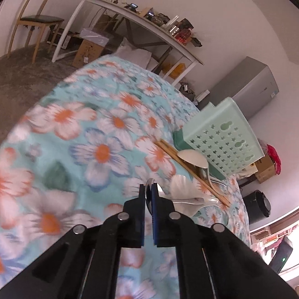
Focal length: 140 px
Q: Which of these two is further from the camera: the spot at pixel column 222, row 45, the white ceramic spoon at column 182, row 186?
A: spot at pixel column 222, row 45
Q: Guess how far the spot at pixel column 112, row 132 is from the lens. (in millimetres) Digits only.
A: 165
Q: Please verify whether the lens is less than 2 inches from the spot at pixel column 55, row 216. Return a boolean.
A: False
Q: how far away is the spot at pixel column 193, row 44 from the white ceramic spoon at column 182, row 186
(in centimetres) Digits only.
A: 230.2
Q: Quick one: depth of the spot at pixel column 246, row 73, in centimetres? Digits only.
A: 156.4
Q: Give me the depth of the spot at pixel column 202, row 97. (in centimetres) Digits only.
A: 216.6
